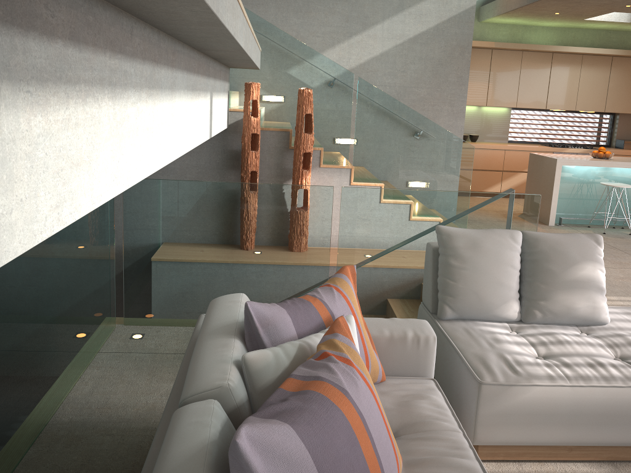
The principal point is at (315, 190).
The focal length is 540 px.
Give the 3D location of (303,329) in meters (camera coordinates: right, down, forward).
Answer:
(-0.04, 0.47, 1.86)

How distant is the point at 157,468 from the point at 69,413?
1684 millimetres

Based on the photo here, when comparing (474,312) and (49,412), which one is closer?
(49,412)

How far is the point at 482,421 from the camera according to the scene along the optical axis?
230 centimetres

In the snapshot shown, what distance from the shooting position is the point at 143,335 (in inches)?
135

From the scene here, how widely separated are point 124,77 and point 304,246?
2022 millimetres

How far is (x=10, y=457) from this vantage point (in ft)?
7.07

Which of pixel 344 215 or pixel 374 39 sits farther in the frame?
pixel 374 39

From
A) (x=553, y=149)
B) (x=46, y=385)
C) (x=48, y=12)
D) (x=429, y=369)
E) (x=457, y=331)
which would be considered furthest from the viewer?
(x=553, y=149)

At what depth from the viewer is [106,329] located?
3.34 metres

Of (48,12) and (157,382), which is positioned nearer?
(48,12)

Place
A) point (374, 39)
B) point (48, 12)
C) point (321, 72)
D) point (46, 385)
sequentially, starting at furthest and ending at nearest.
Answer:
point (374, 39) > point (321, 72) > point (46, 385) > point (48, 12)

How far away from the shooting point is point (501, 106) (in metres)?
9.29

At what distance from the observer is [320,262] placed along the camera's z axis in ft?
11.7

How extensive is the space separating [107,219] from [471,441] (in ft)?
7.62

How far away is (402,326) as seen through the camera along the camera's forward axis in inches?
92.8

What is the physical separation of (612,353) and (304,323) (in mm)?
1710

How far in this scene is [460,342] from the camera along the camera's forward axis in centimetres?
265

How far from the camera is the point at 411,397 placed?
2113 millimetres

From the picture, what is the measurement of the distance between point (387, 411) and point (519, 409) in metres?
0.66

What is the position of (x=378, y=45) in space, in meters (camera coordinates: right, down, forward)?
(0.77, -1.80, 6.74)

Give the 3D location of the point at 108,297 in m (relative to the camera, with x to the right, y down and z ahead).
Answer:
(-1.28, 0.65, 3.35)

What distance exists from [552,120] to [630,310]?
7388 mm
